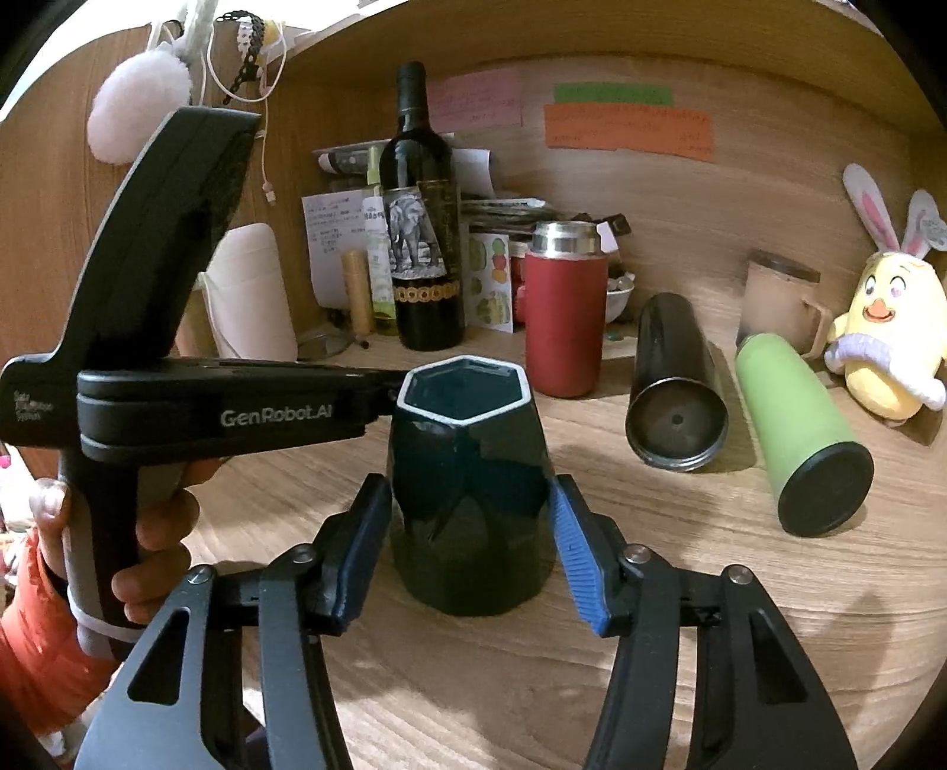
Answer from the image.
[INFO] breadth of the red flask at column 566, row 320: 6cm.
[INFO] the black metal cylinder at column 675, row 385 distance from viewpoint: 18cm.
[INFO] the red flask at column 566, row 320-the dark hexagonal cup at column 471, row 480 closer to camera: The dark hexagonal cup.
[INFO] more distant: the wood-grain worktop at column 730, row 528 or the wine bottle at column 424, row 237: The wine bottle.
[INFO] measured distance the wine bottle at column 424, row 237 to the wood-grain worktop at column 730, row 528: 32cm.
